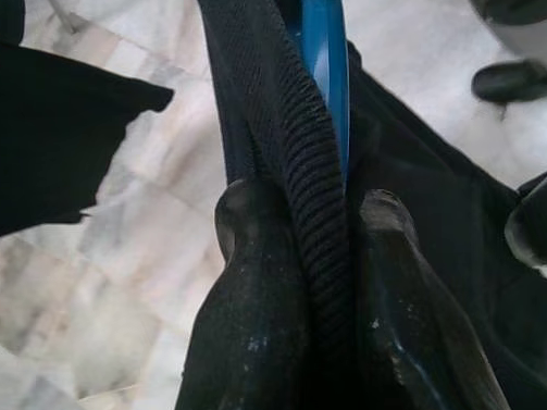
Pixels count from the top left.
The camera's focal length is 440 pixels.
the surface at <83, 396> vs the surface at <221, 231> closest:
The surface at <221, 231>.
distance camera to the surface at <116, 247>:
110 centimetres.
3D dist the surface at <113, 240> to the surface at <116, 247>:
2 centimetres.
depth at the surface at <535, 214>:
34 centimetres.
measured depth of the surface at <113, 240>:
110 centimetres.
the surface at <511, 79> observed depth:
69 centimetres.
